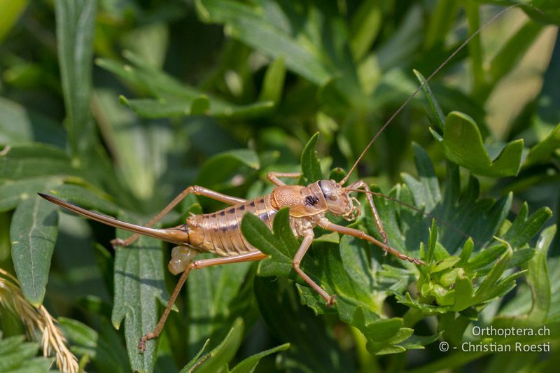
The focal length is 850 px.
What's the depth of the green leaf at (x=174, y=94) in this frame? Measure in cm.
The green leaf at (x=174, y=94) lies at roughly 15.5 centimetres from the camera.
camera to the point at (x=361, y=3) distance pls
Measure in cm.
In this image, the depth of the point at (x=361, y=3) is roughly 17.7 centimetres.
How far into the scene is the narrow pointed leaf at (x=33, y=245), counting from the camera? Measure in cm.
In camera coordinates, the narrow pointed leaf at (x=33, y=245) has a depth of 13.2 centimetres.
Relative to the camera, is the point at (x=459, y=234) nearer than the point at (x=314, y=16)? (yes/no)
yes
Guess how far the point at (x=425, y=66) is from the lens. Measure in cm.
The point at (x=425, y=66) lies at roughly 15.6 centimetres from the camera.
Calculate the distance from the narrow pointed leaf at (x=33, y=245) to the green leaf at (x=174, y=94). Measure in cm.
The direct distance between the narrow pointed leaf at (x=33, y=245) and the green leaf at (x=174, y=94) works out to 4.0 centimetres.
